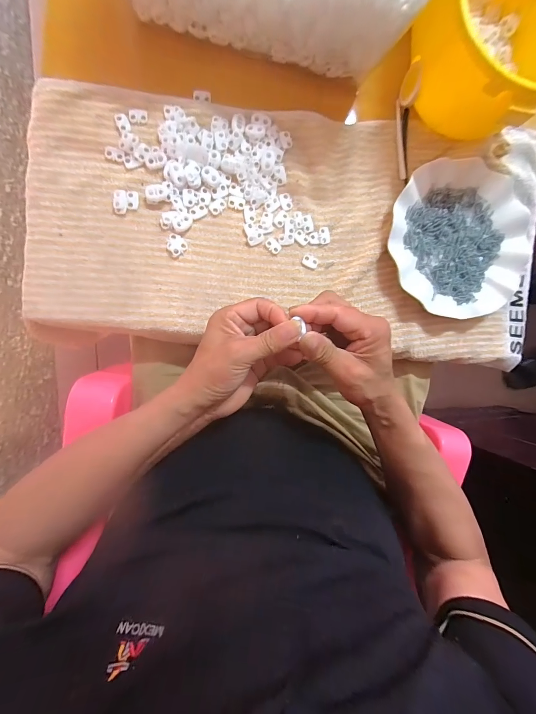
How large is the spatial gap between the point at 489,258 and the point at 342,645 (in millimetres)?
429

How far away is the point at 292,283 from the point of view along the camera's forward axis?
1.171 ft

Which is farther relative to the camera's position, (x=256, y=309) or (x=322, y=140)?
(x=322, y=140)

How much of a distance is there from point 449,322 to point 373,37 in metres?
0.302

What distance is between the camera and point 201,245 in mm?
336

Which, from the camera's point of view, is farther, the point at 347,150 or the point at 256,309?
the point at 347,150

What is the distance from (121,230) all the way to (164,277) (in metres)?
0.064

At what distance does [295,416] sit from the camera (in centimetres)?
41.3

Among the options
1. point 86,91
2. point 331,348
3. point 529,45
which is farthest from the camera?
point 529,45

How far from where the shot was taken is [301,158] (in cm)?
35.4

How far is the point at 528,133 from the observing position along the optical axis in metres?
0.397

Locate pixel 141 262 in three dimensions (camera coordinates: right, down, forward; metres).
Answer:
(-0.135, -0.101, 0.326)

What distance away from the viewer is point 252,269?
0.347m

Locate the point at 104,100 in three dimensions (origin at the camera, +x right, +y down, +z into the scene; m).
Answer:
(-0.167, -0.262, 0.312)

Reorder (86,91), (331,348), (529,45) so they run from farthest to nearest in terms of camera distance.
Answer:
1. (529,45)
2. (86,91)
3. (331,348)

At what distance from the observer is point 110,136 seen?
0.316m

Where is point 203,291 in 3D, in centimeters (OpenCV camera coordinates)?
(-7.1, -7.2, 33.9)

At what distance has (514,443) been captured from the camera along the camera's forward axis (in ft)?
2.730

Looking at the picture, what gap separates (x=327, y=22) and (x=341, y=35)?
0.020 metres

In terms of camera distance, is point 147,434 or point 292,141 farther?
point 292,141

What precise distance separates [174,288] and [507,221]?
41.4cm

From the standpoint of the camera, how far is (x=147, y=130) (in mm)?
322

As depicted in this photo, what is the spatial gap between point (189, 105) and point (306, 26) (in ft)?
0.435
